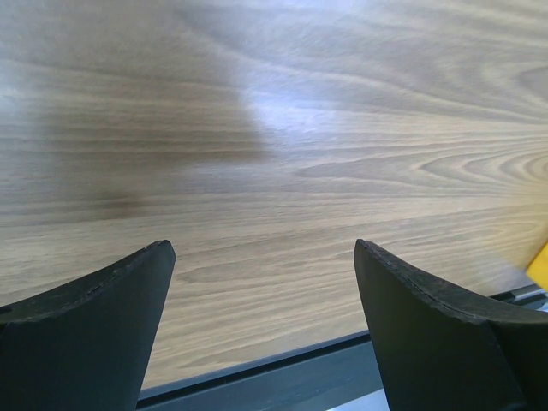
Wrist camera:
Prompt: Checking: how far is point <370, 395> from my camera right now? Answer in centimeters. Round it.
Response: Estimated at 45 centimeters.

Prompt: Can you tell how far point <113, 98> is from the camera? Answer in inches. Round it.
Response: Point <113, 98> sits about 5 inches away.

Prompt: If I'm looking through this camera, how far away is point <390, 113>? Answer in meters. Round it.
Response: Approximately 0.19 meters.

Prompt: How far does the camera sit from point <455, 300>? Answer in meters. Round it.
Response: 0.08 meters from the camera.

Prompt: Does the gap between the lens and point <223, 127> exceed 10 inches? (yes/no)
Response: no

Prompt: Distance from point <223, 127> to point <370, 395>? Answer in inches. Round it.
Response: About 17 inches.

